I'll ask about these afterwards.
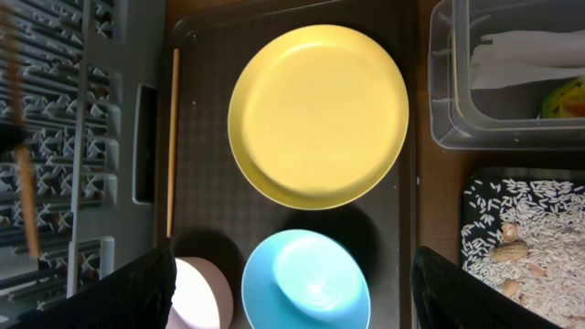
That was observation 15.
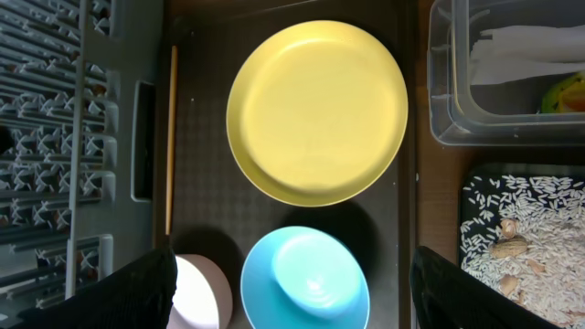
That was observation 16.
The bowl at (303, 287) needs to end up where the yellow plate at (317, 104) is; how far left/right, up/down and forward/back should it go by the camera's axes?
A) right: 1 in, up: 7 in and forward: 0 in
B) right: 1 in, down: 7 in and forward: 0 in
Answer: A
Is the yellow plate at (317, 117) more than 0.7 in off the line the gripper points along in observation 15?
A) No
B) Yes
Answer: B
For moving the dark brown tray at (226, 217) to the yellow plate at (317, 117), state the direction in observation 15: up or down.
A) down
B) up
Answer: B
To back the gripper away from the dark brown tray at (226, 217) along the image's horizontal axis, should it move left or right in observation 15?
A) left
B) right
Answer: B
